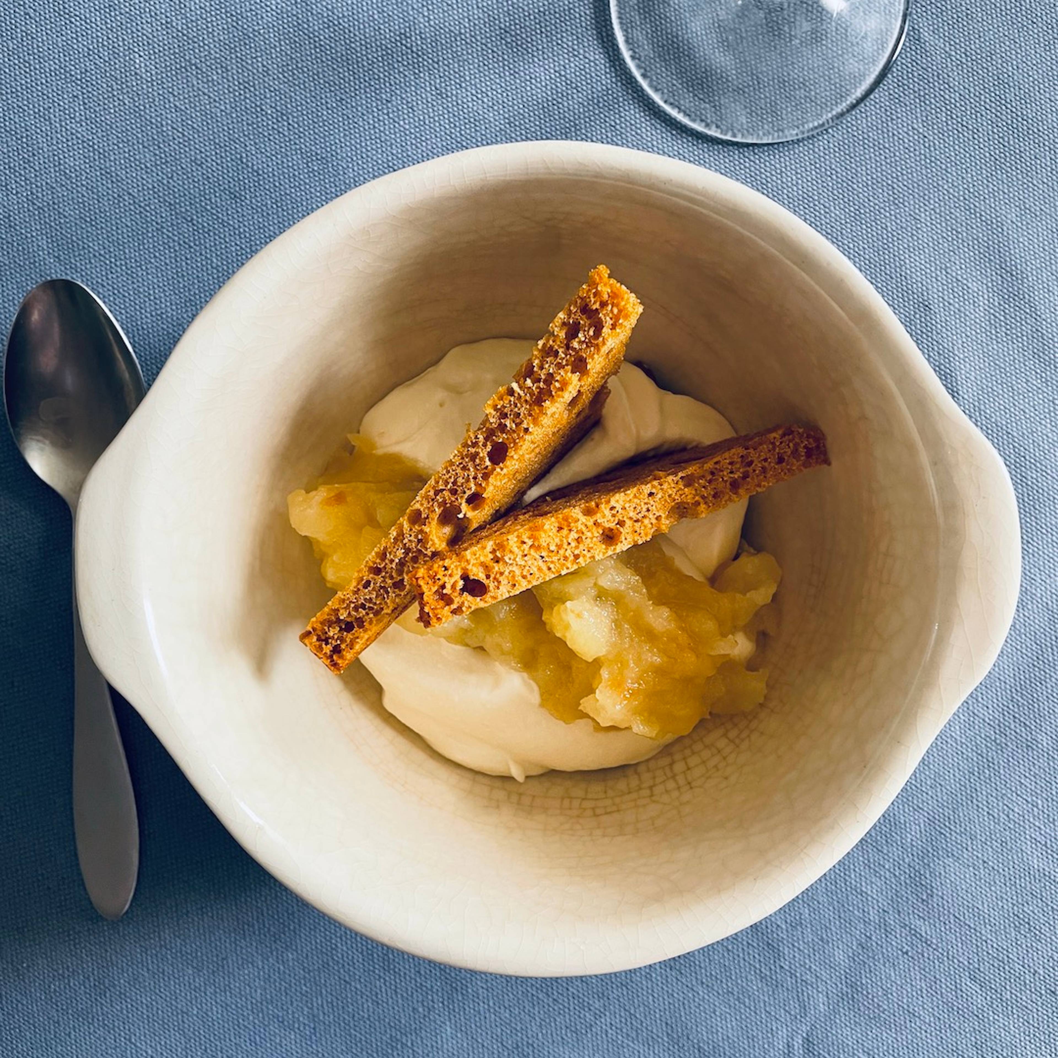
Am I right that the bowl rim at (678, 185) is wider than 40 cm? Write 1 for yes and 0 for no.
0
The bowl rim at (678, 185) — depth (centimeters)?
Roughly 30.5 cm.
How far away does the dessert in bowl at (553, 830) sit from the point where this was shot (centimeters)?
Roughly 34.2 cm.
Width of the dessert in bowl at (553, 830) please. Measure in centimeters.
Roughly 19.7 cm.
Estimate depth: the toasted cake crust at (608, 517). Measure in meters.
Roughly 0.317 m.
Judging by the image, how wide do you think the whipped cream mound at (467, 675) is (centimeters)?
Roughly 9.8 cm.
